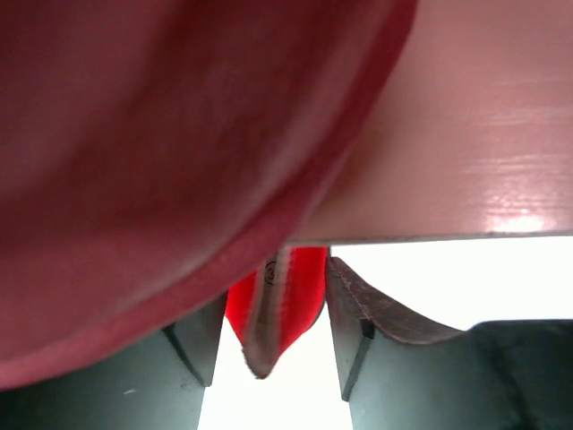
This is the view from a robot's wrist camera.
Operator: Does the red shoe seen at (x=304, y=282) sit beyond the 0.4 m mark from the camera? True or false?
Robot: False.
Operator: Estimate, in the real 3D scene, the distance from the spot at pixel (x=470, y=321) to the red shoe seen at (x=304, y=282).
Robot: 0.127 m.
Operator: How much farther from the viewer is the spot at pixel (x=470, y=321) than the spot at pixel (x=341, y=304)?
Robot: 0.122 m.
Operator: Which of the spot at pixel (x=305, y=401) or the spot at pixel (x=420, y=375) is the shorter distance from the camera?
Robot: The spot at pixel (x=420, y=375).
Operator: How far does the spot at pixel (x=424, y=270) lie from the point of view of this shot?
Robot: 0.218 m.
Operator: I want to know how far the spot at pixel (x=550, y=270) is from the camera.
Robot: 0.207 m.
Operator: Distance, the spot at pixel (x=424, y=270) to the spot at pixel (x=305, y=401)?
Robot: 0.117 m.
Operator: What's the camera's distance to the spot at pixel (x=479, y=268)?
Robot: 0.213 m.
